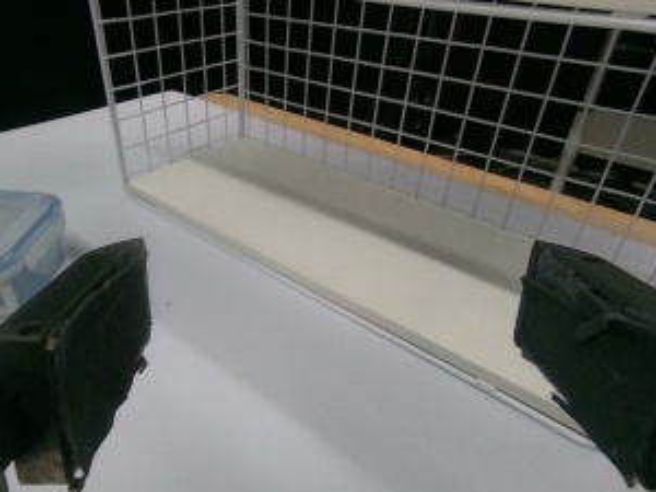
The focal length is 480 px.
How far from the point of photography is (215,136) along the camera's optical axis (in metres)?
0.545

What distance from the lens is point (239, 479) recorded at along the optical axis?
21.4cm

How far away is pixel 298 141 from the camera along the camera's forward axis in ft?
1.755

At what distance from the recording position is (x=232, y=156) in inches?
18.78

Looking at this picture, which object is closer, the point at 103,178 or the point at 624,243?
the point at 624,243

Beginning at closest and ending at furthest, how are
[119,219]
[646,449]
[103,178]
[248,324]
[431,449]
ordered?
[646,449], [431,449], [248,324], [119,219], [103,178]

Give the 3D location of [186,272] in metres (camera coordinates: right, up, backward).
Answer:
(-0.103, -0.019, -0.339)

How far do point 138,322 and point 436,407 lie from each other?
0.209 m

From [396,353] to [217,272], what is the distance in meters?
0.140

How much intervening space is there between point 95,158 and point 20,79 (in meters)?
0.290

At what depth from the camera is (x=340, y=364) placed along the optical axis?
0.918 ft

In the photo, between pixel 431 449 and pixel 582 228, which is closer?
pixel 431 449

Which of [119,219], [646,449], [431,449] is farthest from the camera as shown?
[119,219]

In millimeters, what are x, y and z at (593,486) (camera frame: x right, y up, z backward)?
(123, -112, -231)

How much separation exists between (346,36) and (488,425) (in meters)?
0.432

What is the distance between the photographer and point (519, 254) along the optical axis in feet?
1.201

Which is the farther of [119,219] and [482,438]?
[119,219]

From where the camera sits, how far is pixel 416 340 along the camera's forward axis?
0.948 ft

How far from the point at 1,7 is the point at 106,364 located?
742 millimetres

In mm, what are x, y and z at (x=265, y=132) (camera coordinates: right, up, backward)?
(-73, 132, -546)

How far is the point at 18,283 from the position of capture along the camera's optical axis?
26.3 cm

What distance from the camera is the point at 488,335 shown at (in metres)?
0.290

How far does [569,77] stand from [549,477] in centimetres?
31.2
